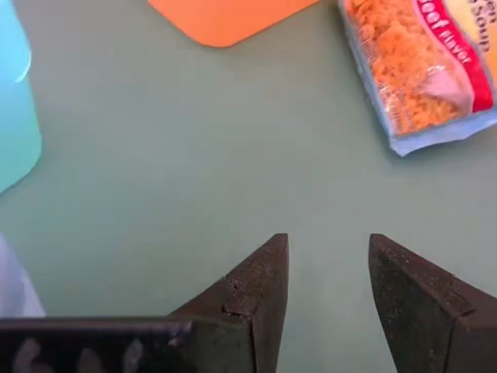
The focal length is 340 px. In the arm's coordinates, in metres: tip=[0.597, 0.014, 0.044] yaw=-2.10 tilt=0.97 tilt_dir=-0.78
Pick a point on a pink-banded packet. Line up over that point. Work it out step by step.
Pink-banded packet: at (451, 62)
Going straight down, the gripper lands at: (290, 283)
Error right in the image: about 0.084 m
Error up in the image: about 0.126 m
Image right, in the arm's axes = (cos(yaw), sin(yaw)) = (cos(-2.10), sin(-2.10)) = (-0.505, -0.863)
Image up, in the arm's axes = (-sin(yaw), cos(yaw)) = (0.863, -0.505)
Move = error right * image right + error up * image up = 0.084 * (-0.505, -0.863) + 0.126 * (0.863, -0.505) = (0.066, -0.136) m
Target = tip + move = (0.597, 0.014) + (0.066, -0.136) = (0.663, -0.122) m
Length of the move = sqrt(0.066^2 + (-0.136)^2) = 0.151 m
Lined up before the move (within 0.02 m)? 0.151 >= 0.02, so no
